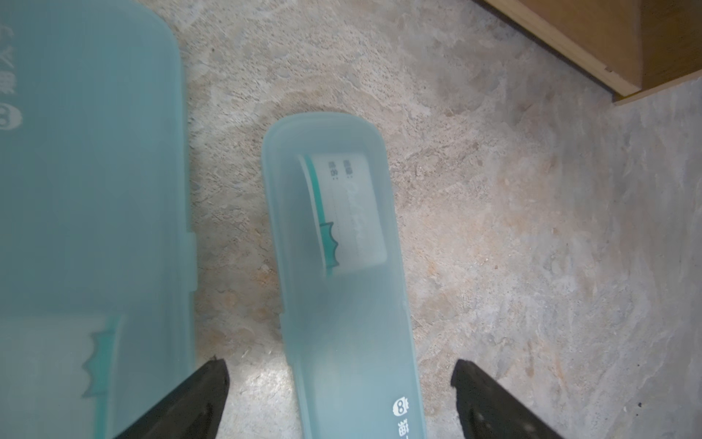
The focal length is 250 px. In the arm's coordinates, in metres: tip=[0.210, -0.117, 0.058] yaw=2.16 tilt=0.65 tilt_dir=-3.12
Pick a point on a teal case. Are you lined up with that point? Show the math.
Teal case: at (344, 319)
Spot straight below the gripper: (317, 338)
Gap right in the picture ≈ 0.015 m
Gap up in the picture ≈ 0.007 m
Picture right, in the arm's axes = (cos(yaw), sin(yaw)) = (cos(2.16), sin(2.16)) = (-0.556, 0.831)
Picture up, in the arm's axes = (-sin(yaw), cos(yaw)) = (-0.831, -0.556)
Move = gap right · picture right + gap up · picture up = 0.015 · (-0.556, 0.831) + 0.007 · (-0.831, -0.556) = (-0.014, 0.009) m
Goal = tip + move = (0.210, -0.117) + (-0.014, 0.009) = (0.196, -0.108) m
Distance to move = √((-0.014)² + 0.009²) = 0.017 m
Lined up (within 0.02 m)? 0.017 < 0.02, so yes
